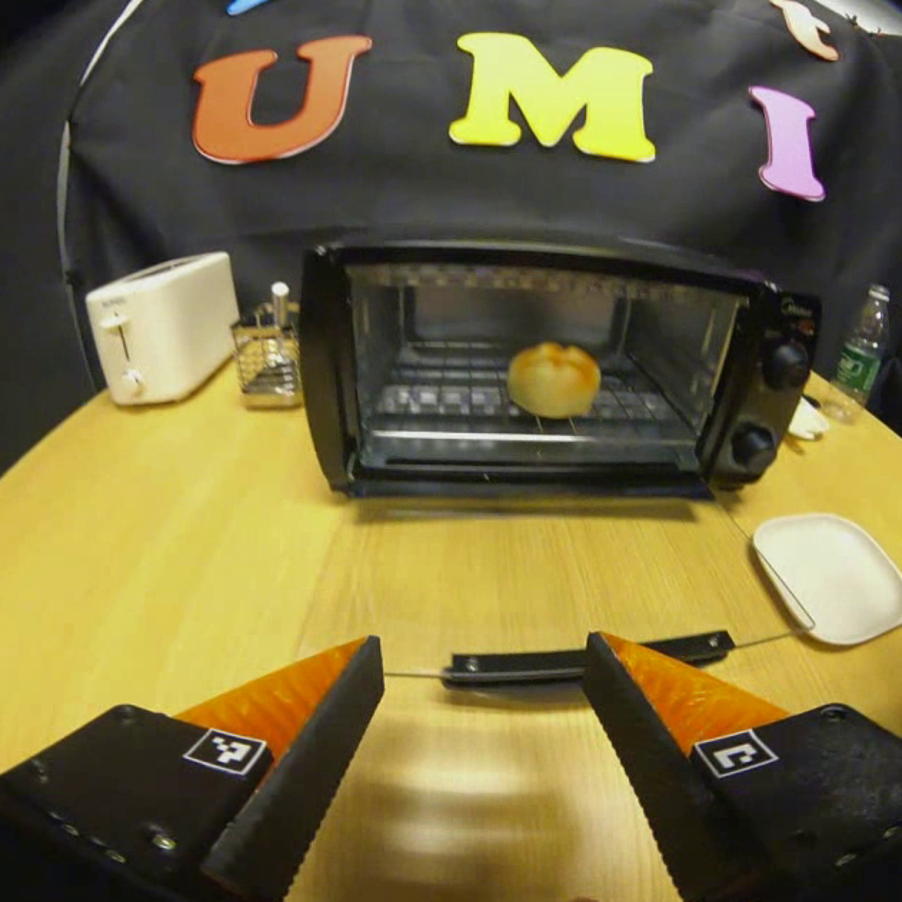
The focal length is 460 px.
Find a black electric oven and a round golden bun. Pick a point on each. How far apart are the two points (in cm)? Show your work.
Black electric oven: at (425, 309), depth: about 44.8 cm
Round golden bun: at (552, 380), depth: about 31.4 cm
Gap in the image plane: about 15.6 cm
Depth gap = 44.8 - 31.4 = 13.4 cm
Straight-line distance = sqrt(gap in the image plane^2 + depth gap^2) = sqrt(15.6^2 + 13.4^2) = 20.6 cm
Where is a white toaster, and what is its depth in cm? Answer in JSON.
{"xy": [165, 309], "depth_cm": 34.9}
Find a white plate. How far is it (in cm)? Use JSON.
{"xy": [851, 599], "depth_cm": 22.0}
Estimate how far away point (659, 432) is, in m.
0.319
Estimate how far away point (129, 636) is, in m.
0.178
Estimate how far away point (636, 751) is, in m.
0.086
